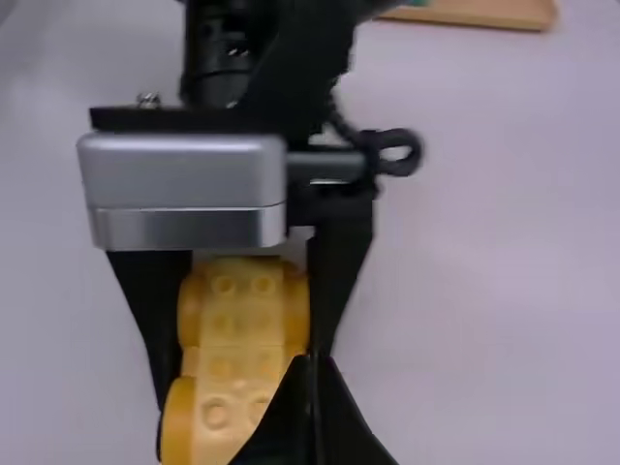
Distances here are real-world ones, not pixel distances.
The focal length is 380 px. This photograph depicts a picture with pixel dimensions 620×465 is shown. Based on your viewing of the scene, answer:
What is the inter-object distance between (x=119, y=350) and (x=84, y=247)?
6.4 cm

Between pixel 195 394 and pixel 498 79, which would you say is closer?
pixel 195 394

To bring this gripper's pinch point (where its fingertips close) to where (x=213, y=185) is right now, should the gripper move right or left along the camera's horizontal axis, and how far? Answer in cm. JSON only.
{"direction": "left", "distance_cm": 2.2}

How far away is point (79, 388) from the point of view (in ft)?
0.545

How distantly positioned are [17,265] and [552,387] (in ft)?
0.917

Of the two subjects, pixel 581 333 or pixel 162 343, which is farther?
pixel 581 333

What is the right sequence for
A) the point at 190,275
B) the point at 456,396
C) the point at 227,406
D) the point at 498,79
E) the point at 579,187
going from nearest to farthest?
the point at 227,406 < the point at 190,275 < the point at 456,396 < the point at 579,187 < the point at 498,79

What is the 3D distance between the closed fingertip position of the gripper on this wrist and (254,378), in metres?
0.050

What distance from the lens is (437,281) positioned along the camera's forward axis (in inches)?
8.49

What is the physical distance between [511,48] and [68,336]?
440mm

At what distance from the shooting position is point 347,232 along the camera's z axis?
14.0cm

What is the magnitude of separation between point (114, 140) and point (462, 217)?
0.708 feet

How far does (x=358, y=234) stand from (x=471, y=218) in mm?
135

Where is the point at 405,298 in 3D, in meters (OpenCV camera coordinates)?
(0.051, 0.034, 0.207)

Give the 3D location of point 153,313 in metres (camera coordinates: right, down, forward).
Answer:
(-0.060, 0.029, 0.143)

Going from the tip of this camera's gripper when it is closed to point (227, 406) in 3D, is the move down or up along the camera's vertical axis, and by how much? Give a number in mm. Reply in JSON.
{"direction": "down", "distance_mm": 25}

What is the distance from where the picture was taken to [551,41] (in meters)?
0.395

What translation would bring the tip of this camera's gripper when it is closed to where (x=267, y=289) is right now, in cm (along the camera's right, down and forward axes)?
(-1.8, -1.4, 5.8)

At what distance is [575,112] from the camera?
32.5cm

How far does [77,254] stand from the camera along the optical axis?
20.3 centimetres

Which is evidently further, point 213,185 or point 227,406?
point 227,406

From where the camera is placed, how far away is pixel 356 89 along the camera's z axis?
310 mm

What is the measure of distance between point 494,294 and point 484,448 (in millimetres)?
82

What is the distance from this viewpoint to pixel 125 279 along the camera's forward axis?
13.7 centimetres

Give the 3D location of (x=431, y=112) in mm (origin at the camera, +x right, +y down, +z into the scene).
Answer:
(96, -99, 303)

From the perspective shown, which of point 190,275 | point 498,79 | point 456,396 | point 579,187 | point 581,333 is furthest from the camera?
point 498,79

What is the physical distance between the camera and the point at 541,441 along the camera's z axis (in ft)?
0.567
